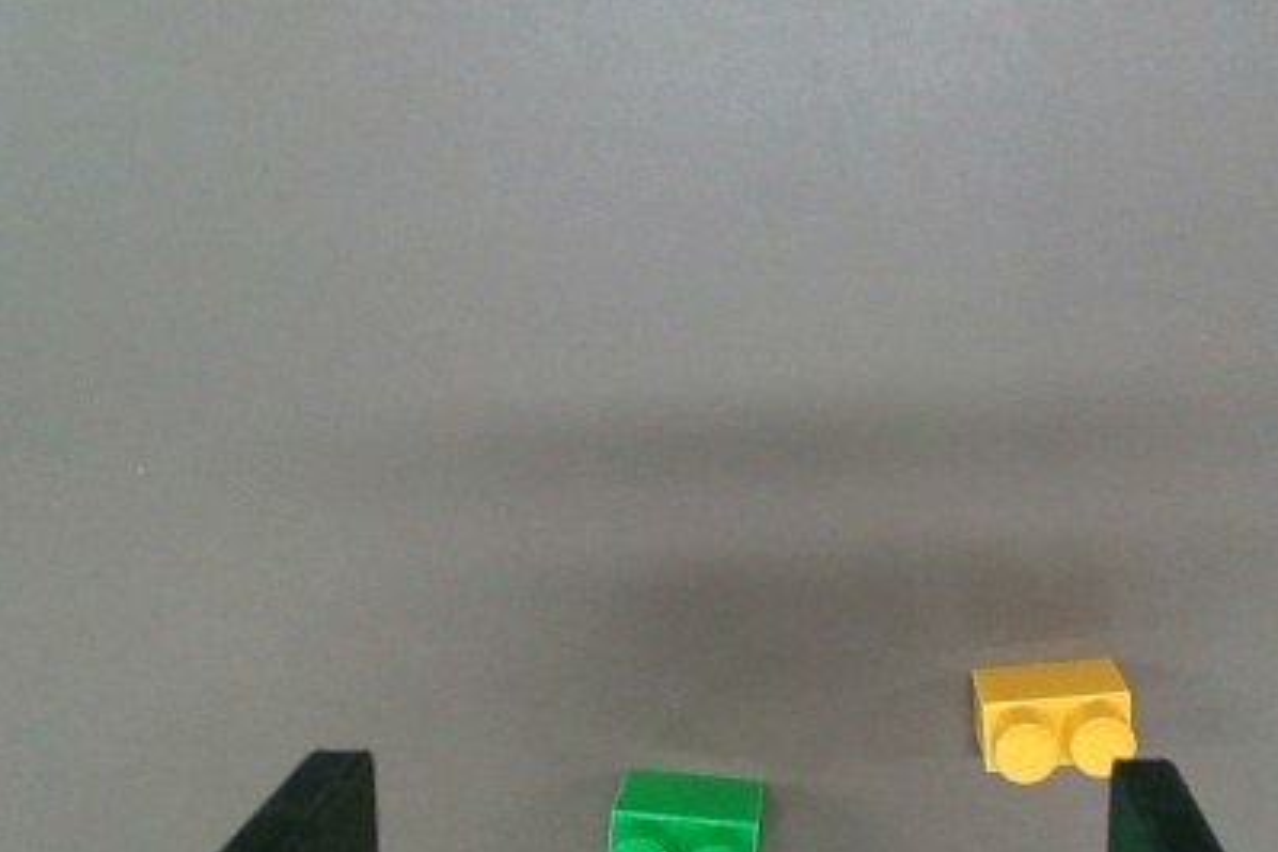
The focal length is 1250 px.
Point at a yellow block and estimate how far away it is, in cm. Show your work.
Pixel: (1048, 722)
Edge pixels: (974, 730), (1130, 713)
Apparent span = sqrt((1130 - 974)**2 + (730 - 713)**2) = 157 px
Actual span ~ 6.5 cm
Distance = focal length * actual span / apparent span = 1250 * 6.5 / 157 = 51.8 cm
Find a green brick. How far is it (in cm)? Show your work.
Pixel: (687, 837)
Edge pixels: (611, 831), (761, 844)
Apparent span = sqrt((761 - 611)**2 + (844 - 831)**2) = 151 px
Actual span ~ 6.3 cm
Distance = focal length * actual span / apparent span = 1250 * 6.3 / 151 = 52.2 cm
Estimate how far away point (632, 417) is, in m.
0.536
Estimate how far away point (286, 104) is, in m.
0.519
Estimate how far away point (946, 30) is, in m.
0.516
